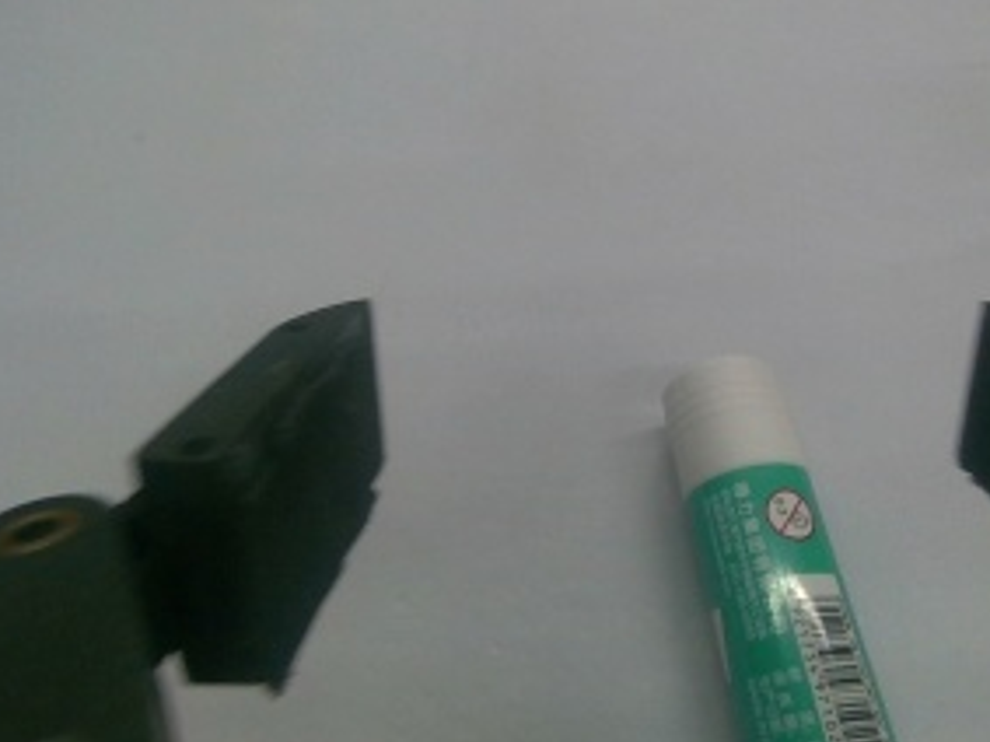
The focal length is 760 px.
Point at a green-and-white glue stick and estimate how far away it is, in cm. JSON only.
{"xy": [802, 687], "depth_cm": 12.3}
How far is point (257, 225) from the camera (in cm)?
20.9
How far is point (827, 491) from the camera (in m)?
0.171
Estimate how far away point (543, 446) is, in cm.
17.3
